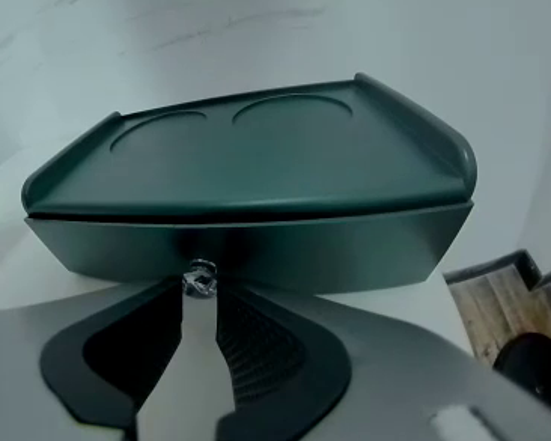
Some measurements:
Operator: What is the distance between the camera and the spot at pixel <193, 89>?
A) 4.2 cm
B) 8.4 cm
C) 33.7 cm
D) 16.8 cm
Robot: C)
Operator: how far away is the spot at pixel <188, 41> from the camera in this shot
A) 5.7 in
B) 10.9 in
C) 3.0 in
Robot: B)
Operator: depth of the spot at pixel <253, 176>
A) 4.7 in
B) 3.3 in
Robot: A)
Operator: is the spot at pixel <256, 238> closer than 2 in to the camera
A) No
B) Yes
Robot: A)
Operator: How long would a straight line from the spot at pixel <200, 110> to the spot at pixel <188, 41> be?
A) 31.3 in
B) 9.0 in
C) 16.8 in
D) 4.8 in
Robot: B)
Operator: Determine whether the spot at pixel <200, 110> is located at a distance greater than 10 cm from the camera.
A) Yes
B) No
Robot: A)
